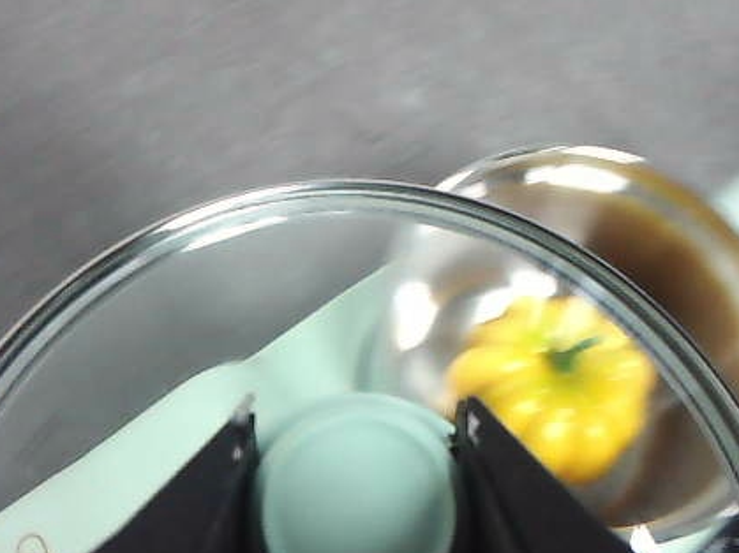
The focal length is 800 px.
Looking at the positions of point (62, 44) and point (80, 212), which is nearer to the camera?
point (80, 212)

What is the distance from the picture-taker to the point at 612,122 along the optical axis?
20.67 inches

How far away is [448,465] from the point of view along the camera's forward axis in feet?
0.35

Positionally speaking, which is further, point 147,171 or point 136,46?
point 136,46

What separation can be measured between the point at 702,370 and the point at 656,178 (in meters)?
0.19

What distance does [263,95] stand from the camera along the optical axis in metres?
0.50

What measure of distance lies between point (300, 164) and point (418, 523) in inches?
15.66

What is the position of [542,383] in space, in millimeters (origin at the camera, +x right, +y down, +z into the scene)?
(62, 38, 290)

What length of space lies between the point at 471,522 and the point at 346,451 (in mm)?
19

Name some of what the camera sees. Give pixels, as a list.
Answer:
- glass lid (97,363)

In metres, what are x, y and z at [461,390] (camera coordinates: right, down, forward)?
(0.033, 0.041, 0.293)

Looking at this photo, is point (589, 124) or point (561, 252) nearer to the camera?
point (561, 252)

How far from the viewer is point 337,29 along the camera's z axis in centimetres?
53.5

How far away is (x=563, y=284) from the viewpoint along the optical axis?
0.539 feet

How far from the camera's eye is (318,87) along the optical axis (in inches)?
20.11

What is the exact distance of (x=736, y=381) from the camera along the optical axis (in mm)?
305

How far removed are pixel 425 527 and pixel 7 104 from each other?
0.46 m

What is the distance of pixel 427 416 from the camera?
0.11 m
